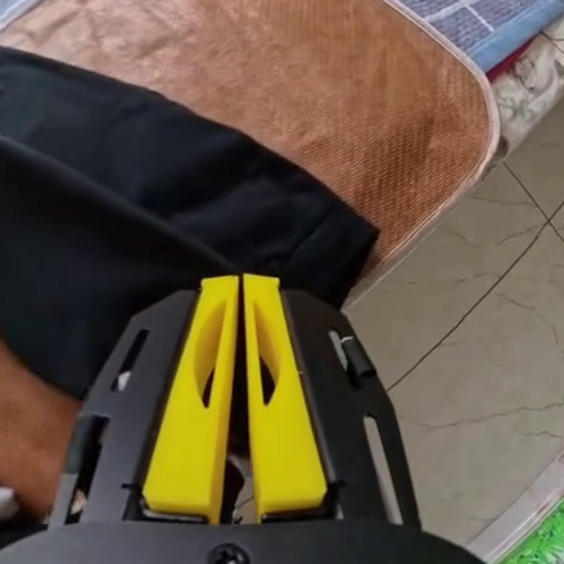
Looking at the point at (264,170) and the point at (478,215), what sits nearer the lens is the point at (264,170).
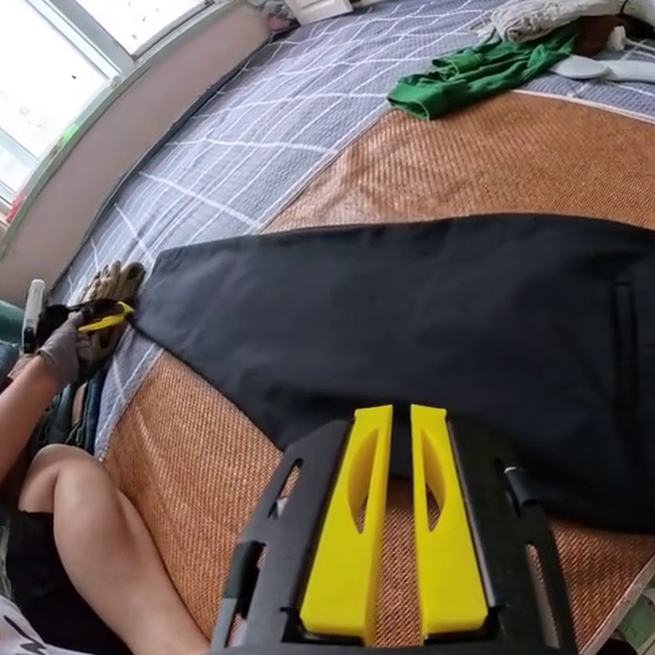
Looking at the point at (196,221) and the point at (453,345), what sits nearer the lens is the point at (453,345).
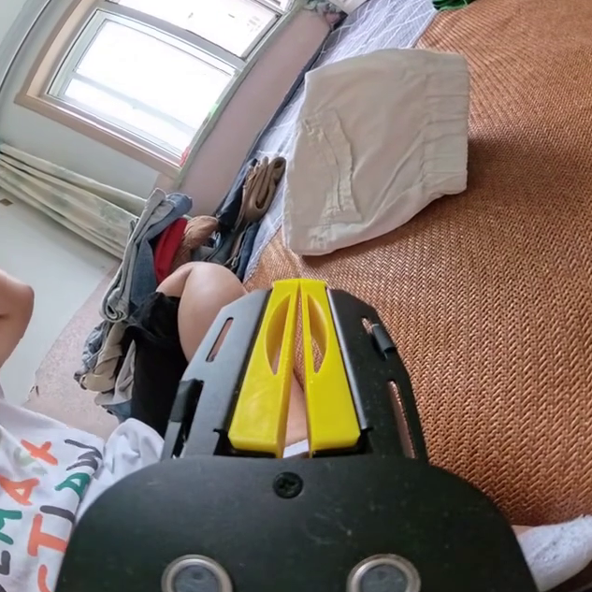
Looking at the point at (252,197) and the point at (188,182), what sits nearer the lens is the point at (252,197).
